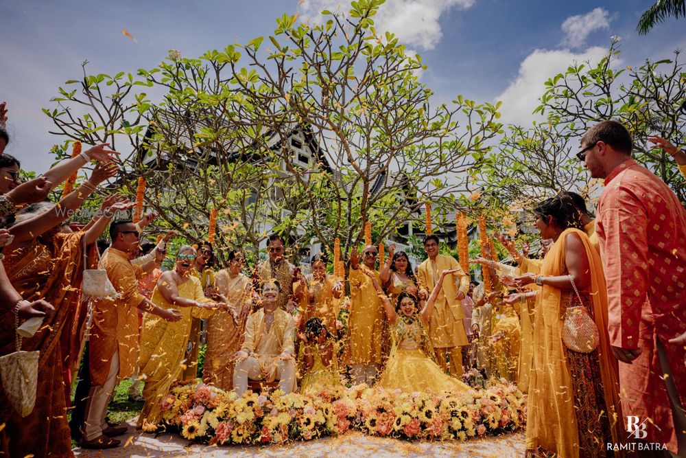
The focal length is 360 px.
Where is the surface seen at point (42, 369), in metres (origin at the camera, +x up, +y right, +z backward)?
(-1.00, -2.13, -2.55)

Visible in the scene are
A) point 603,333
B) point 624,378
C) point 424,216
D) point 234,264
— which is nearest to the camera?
point 624,378

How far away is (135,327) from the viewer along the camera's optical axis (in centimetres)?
421

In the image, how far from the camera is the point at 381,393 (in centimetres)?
420

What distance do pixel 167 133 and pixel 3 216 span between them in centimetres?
513

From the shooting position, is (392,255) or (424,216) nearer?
(392,255)

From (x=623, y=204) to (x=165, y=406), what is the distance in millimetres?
4700

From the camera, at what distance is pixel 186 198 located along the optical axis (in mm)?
7375

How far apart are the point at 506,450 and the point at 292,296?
363 cm

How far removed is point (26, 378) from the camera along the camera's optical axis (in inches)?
80.5

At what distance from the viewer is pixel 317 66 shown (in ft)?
19.6

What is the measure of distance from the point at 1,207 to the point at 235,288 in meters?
3.72

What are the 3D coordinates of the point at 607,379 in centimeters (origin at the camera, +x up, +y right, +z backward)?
(-107, 189, -256)

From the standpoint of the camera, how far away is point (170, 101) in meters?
6.75

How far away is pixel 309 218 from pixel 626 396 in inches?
314

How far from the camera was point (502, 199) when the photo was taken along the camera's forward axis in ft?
33.2

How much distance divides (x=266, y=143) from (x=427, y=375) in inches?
217

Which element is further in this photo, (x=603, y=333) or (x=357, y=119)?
(x=357, y=119)

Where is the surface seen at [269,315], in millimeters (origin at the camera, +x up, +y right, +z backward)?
(-1191, -1016, -4934)

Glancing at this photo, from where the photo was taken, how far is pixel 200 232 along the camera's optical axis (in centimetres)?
830

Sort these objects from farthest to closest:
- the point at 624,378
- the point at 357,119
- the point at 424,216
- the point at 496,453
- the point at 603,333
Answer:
the point at 424,216, the point at 357,119, the point at 496,453, the point at 603,333, the point at 624,378

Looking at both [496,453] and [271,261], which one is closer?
[496,453]

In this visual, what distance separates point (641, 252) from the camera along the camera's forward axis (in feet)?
6.39
